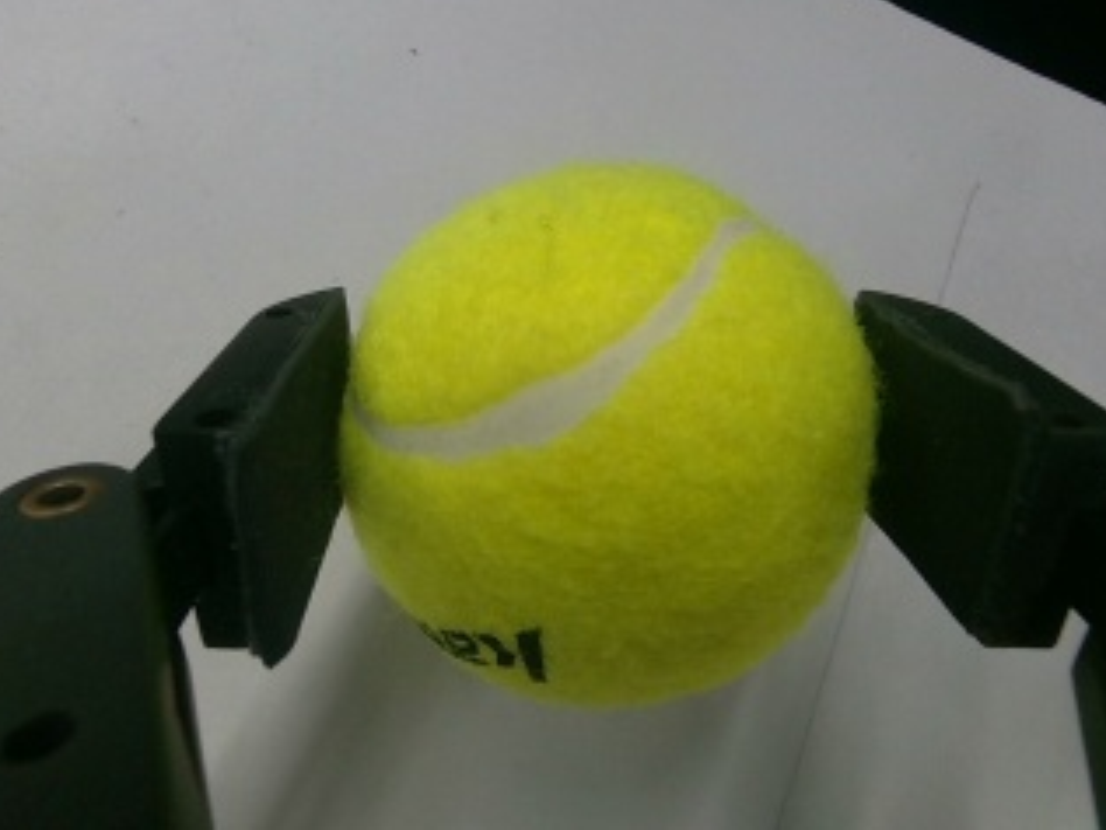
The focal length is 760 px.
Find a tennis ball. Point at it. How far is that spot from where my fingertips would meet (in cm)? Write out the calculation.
Where the fingertips would meet: at (582, 376), depth ≈ 10.8 cm
Tennis ball: at (607, 436), depth ≈ 6.3 cm
Ahead = object depth - fingertip depth = 6.3 - 10.8 = -4.5 cm
Right of the fingertips ≈ 0.0 cm
Down from the fingertips ≈ 0.7 cm
Straight-line distance = √(ahead² + right² + down²) = √((-4.5)² + 0.0² + 0.7²) = 4.6 cm
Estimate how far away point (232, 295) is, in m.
0.159
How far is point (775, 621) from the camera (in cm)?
7.5
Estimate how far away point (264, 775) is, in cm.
12.3
